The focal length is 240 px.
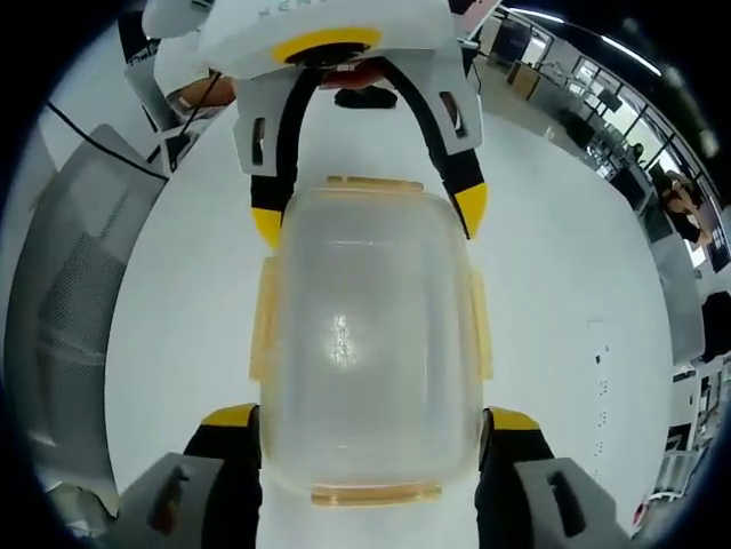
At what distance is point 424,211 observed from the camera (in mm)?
160

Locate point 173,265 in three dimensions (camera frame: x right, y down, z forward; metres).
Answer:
(-0.198, -0.027, 0.187)

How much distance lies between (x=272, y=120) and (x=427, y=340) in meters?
0.146

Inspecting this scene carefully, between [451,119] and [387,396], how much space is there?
5.79 inches

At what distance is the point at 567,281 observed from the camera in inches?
8.75

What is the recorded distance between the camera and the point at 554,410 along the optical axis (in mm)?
167

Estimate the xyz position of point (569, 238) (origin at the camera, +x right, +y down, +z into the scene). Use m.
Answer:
(0.293, -0.077, 0.251)

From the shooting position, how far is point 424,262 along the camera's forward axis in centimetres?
15.3

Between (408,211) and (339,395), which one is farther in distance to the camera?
(408,211)

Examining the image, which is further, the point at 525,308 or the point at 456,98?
the point at 525,308

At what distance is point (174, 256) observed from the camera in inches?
7.50

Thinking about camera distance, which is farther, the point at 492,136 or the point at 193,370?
the point at 492,136

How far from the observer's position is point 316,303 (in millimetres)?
138

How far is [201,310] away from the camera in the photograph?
17.6 cm

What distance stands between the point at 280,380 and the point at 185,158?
364mm

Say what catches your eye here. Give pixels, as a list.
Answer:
- side latch [265, 320]
- black cable [101, 142]

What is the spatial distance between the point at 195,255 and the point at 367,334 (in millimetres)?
188

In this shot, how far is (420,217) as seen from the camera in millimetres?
159
